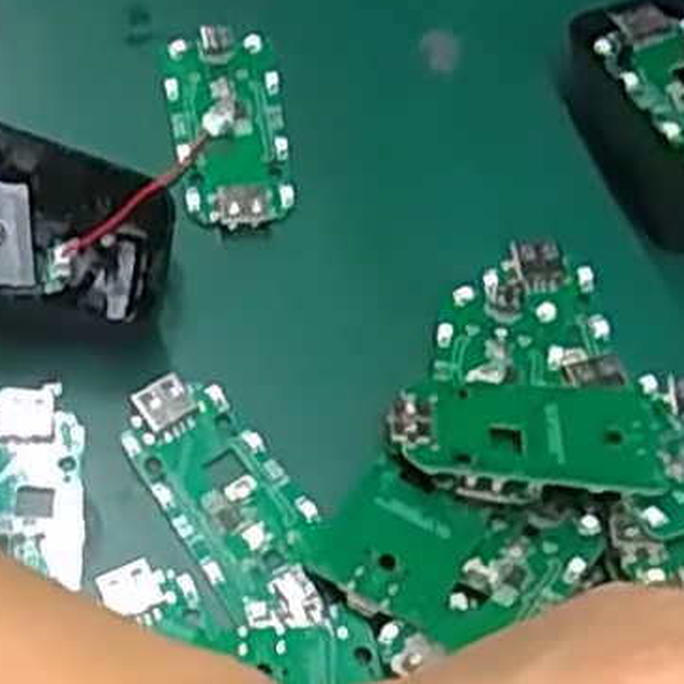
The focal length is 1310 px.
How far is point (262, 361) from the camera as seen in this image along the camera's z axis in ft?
1.146

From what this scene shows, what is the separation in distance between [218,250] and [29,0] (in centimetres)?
9.6

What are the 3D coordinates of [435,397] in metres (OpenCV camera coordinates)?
(0.022, 0.014, 0.323)

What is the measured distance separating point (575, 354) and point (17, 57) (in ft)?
0.576

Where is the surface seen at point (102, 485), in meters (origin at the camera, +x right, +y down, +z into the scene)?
(-0.058, 0.035, 0.312)

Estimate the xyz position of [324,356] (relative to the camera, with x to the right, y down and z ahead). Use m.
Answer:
(-0.005, 0.004, 0.355)

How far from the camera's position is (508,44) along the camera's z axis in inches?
15.61

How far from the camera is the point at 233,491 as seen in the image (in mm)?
313

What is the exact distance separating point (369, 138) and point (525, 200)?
4.7cm

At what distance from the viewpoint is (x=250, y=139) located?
365 millimetres

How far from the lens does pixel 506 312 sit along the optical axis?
0.346 m

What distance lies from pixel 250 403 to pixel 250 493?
3.7 cm

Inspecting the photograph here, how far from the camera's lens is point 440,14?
400 millimetres

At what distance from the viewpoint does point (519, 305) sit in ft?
1.139

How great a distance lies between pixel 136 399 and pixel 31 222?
0.174 ft

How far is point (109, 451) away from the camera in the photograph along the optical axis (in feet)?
1.032

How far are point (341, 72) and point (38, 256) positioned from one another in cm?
10.9

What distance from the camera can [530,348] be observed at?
341 millimetres
